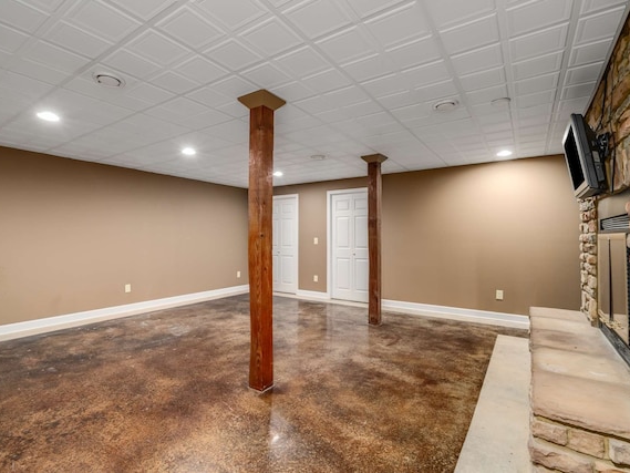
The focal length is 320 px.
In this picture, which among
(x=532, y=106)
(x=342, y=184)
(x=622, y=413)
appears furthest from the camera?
(x=342, y=184)

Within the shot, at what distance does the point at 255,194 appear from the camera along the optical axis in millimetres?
2610

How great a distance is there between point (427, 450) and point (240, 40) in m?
2.71

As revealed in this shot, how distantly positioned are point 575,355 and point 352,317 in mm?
3220

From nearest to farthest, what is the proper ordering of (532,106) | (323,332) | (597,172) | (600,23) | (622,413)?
(622,413), (600,23), (597,172), (532,106), (323,332)

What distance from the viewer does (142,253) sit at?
555cm

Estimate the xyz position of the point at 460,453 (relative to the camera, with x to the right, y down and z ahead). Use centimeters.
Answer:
(86, 130, 194)

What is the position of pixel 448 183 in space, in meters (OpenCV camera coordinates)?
(2.20, -0.88, 5.35)

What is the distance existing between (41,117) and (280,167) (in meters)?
3.13

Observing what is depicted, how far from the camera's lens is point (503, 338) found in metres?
4.07

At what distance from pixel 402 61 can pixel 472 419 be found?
2522 mm

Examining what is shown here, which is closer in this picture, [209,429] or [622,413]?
[622,413]

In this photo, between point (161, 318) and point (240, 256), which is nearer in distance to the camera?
point (161, 318)

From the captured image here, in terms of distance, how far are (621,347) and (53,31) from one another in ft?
12.9

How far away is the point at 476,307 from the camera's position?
508 centimetres

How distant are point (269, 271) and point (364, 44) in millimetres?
1772

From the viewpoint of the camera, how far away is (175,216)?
239 inches

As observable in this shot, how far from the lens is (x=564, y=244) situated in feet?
14.9

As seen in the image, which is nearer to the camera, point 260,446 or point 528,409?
point 260,446

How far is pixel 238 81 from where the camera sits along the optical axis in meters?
2.36

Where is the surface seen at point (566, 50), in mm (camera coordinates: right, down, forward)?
(1545, -1147, 2025)

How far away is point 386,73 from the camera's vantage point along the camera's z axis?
230 cm

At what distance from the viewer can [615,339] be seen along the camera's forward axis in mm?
2272
